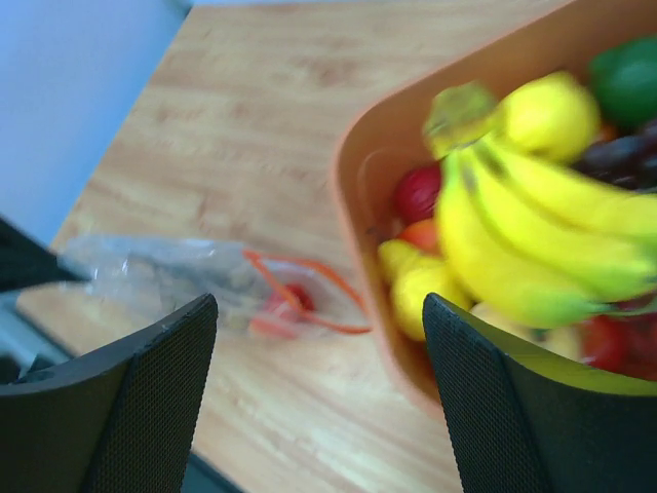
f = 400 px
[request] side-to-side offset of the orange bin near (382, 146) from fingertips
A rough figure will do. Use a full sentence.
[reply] The left/right displacement of the orange bin near (382, 146) relative to the tool tip is 6 centimetres right.
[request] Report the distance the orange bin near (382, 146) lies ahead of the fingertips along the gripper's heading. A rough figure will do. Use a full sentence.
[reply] In the gripper's forward direction, the gap from the tips to the orange bin near (382, 146) measures 23 centimetres.
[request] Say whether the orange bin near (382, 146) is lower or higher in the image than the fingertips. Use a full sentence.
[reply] In the image, the orange bin near (382, 146) appears higher than the fingertips.
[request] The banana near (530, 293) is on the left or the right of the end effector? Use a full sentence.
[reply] Relative to my fingers, the banana near (530, 293) is on my right.
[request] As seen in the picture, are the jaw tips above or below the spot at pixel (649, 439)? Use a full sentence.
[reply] The jaw tips appear above the spot at pixel (649, 439) in the picture.
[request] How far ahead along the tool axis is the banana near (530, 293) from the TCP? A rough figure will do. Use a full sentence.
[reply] Depth-wise, along the approach, the banana near (530, 293) lies in front of the fingers by 4 centimetres.
